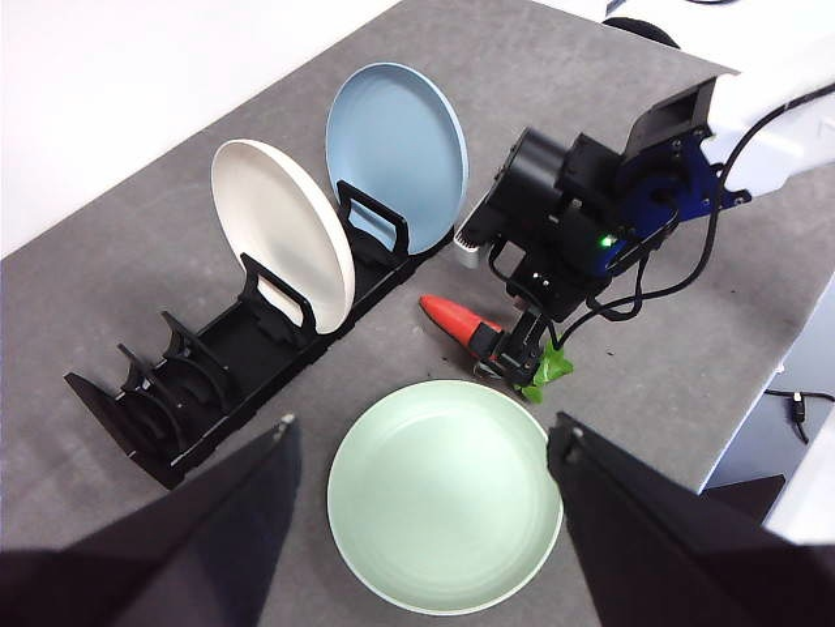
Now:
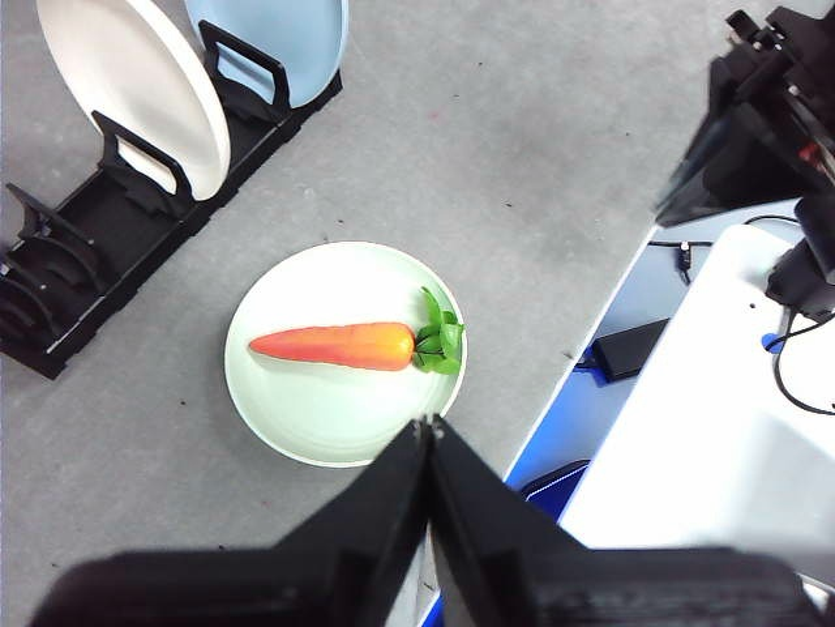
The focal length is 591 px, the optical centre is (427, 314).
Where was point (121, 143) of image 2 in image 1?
[261, 280]
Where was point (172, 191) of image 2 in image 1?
[299, 324]
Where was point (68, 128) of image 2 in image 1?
[216, 263]
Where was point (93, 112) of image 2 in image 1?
[241, 254]
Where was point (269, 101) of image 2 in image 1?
[390, 248]
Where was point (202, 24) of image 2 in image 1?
[340, 183]
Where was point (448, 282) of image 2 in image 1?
[546, 427]
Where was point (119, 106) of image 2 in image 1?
[264, 250]
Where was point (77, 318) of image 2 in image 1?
[201, 434]
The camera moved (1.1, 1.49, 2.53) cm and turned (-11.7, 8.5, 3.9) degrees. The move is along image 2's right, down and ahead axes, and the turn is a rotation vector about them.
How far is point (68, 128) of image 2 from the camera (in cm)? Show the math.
In image 1: (216, 263)
Lens distortion: small
Without the rotation = (216, 263) rotated by (11.7, -8.5, -3.9) degrees = (92, 149)
Disparity in x = 92 - 68 = 24 px
Pixels from centre = 92 - 427 = -335 px
Depth = (focal length * move right - pixels from centre * move ahead) / disparity = (591 * 1.1 - (-335) * 2.53) / 24 = (650.1 - (-847.55)) / 24 = 1497.65 / 24 = 62.4 cm
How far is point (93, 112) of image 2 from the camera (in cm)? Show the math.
In image 1: (241, 254)
Lens distortion: small
Without the rotation = (241, 254) rotated by (11.7, -8.5, -3.9) degrees = (120, 137)
Disparity in x = 120 - 93 = 27 px
Pixels from centre = 120 - 427 = -307 px
Depth = (focal length * move right - pixels from centre * move ahead) / disparity = (591 * 1.1 - (-307) * 2.53) / 27 = (650.1 - (-776.71)) / 27 = 1426.81 / 27 = 52.8 cm
